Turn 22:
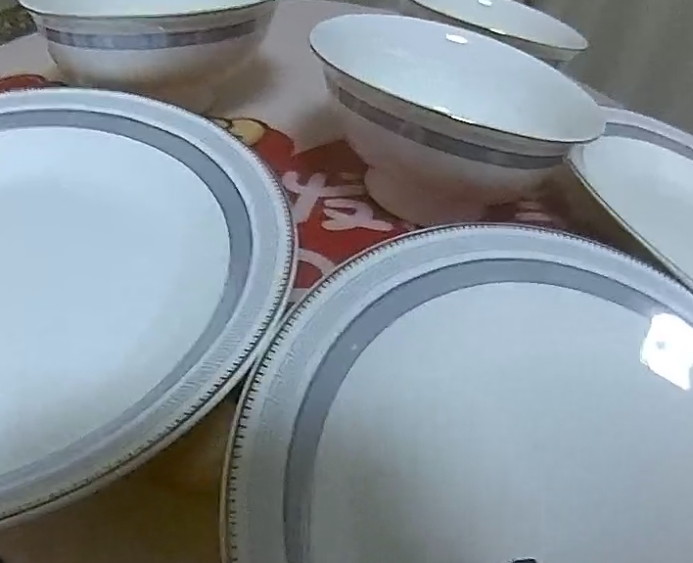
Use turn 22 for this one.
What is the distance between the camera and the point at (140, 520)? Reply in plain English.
155 millimeters from the camera.

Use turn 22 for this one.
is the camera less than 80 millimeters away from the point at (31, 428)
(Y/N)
N.

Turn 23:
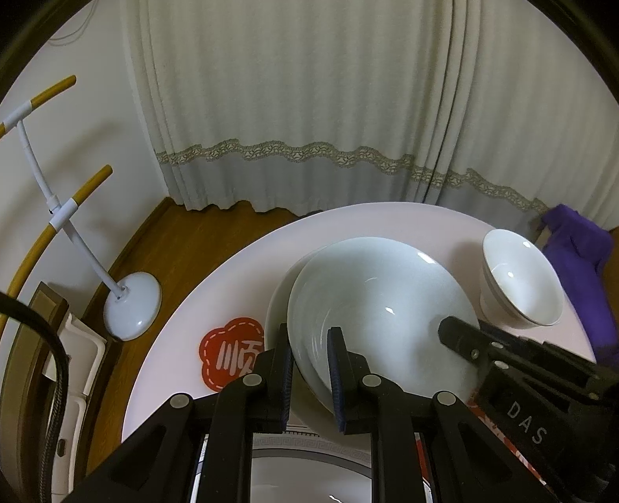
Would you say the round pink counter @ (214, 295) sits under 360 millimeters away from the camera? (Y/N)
Y.

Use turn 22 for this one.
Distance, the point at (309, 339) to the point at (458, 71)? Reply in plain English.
I'd say 207 millimeters.

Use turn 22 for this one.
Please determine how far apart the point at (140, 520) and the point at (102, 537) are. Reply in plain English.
Close to 12 millimeters.

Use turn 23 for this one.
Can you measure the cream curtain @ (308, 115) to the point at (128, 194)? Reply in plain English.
About 1118 millimeters apart.

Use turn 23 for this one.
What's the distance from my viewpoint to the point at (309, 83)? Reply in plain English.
About 802 millimeters.

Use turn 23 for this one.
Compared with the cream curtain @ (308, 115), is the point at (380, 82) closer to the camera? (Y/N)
Y.

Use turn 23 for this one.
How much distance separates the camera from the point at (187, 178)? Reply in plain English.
Approximately 1245 millimeters.

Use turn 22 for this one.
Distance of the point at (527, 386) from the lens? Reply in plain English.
Maybe 209 millimeters.

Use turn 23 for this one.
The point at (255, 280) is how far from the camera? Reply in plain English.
I'd estimate 224 millimeters.

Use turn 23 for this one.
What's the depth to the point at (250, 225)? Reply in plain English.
Close to 1389 millimeters.

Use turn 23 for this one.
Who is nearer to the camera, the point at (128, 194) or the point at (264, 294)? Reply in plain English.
I'd say the point at (264, 294).

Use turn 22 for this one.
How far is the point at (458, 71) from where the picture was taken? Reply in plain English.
Looks like 322 millimeters.

